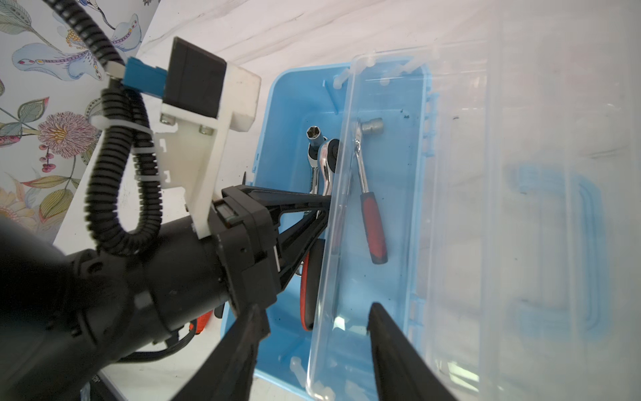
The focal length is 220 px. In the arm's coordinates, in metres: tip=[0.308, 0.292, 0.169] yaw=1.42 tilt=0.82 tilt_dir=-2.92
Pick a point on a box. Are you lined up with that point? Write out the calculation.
Box: pixel (288, 114)
Where the gripper would land if lowered vertically: (362, 282)
Offset right in the picture ≈ -0.071 m
Offset up in the picture ≈ 0.178 m
Picture right, in the arm's axes = (cos(yaw), sin(yaw)) = (cos(1.42), sin(1.42)) = (0.150, 0.989)
Picture up, in the arm's axes = (-sin(yaw), cos(yaw)) = (-0.989, 0.150)
Move = offset right × picture right + offset up × picture up = -0.071 × (0.150, 0.989) + 0.178 × (-0.989, 0.150) = (-0.187, -0.044) m
Goal = tip + move = (0.308, 0.292) + (-0.187, -0.044) = (0.121, 0.248) m
Length of the move = √((-0.187)² + (-0.044)²) = 0.192 m
Lined up (within 0.02 m)? 0.192 ≥ 0.02, so no
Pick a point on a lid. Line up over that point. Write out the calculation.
Lid: pixel (520, 174)
Where the gripper would land if lowered vertically: (362, 282)
Offset right in the picture ≈ 0.149 m
Offset up in the picture ≈ 0.091 m
Picture right, in the arm's axes = (cos(yaw), sin(yaw)) = (cos(1.42), sin(1.42)) = (0.150, 0.989)
Picture up, in the arm's axes = (-sin(yaw), cos(yaw)) = (-0.989, 0.150)
Move = offset right × picture right + offset up × picture up = 0.149 × (0.150, 0.989) + 0.091 × (-0.989, 0.150) = (-0.068, 0.161) m
Goal = tip + move = (0.308, 0.292) + (-0.068, 0.161) = (0.240, 0.453) m
Length of the move = √((-0.068)² + 0.161²) = 0.175 m
Already lined up (within 0.02 m)? 0.175 ≥ 0.02, so no
